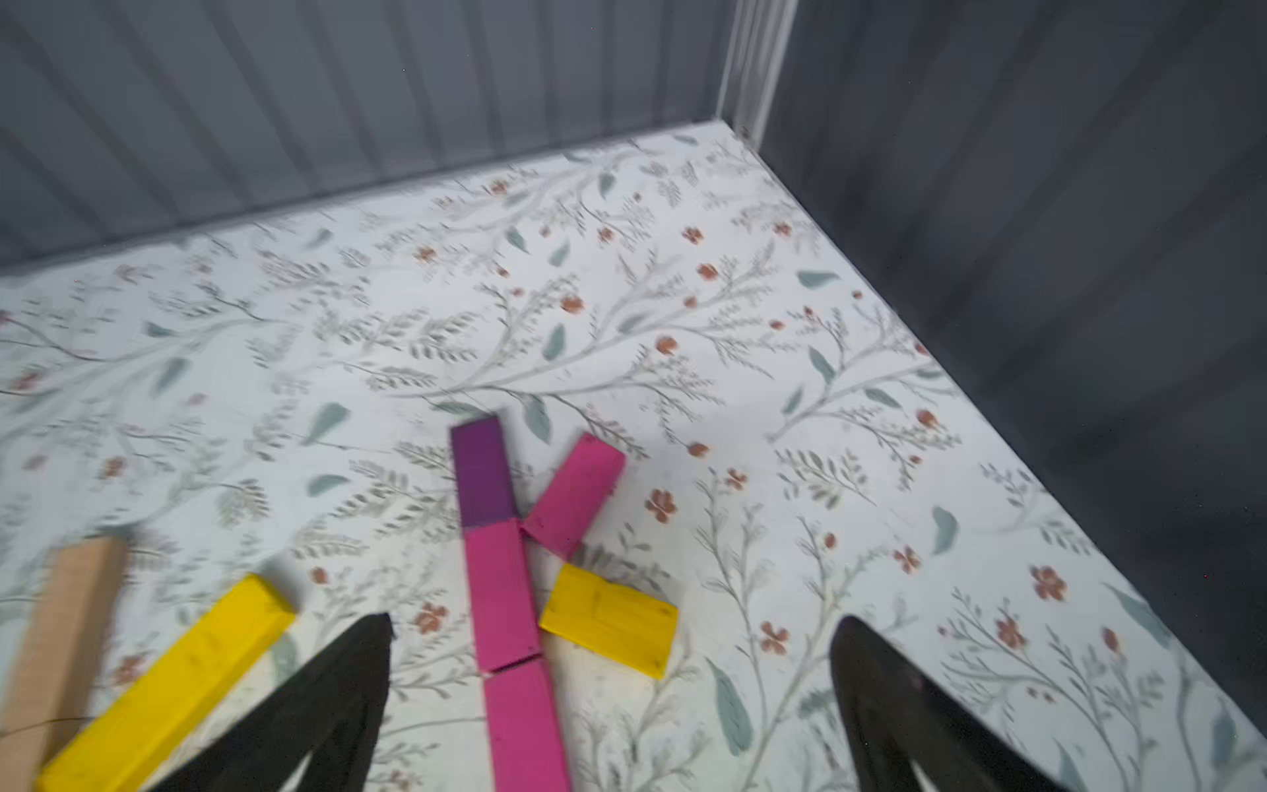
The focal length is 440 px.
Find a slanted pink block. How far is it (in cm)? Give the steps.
Position in the image: (565, 513)
Edge pixels: (543, 545), (610, 445)
Span in pixels = sqrt((610 - 543)**2 + (545 - 445)**2) = 120 px
Real span ~ 6.1 cm
Distance from the camera = focal length * real span / span in pixels = 440 * 6.1 / 120 = 22.4 cm
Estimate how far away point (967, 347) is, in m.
0.32
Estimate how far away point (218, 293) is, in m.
0.33
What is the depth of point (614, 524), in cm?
24.4
